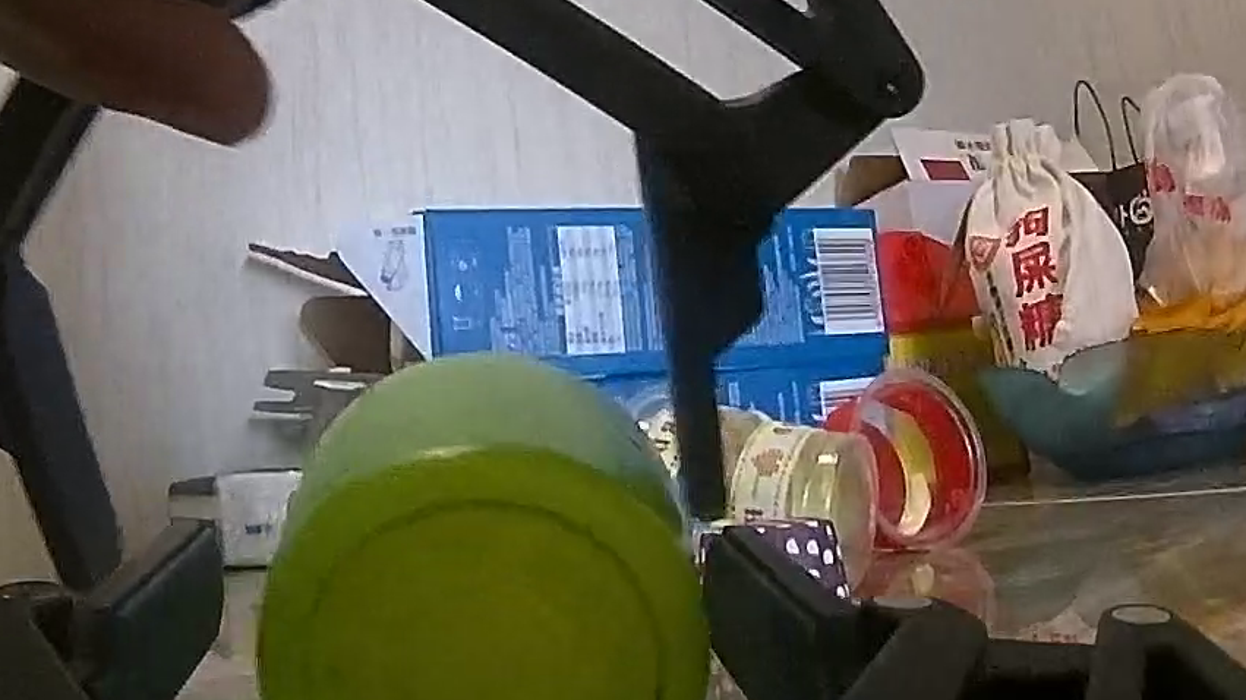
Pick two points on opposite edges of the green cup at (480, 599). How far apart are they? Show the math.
Actual size ≈ 4.8 cm
Edge pixels: (261, 599), (702, 599)
Apparent size = 702 - 261 = 441 px
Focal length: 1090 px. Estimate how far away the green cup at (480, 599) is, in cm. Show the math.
Distance = focal length × actual size / apparent size = 1090 × 4.8 / 441 = 11.9 cm
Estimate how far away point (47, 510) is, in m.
0.164
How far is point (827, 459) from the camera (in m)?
0.321
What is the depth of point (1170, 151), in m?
0.583
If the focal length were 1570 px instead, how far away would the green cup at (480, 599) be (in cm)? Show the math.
Distance = focal length × actual size / apparent size = 1570 × 4.8 / 441 = 17.1 cm
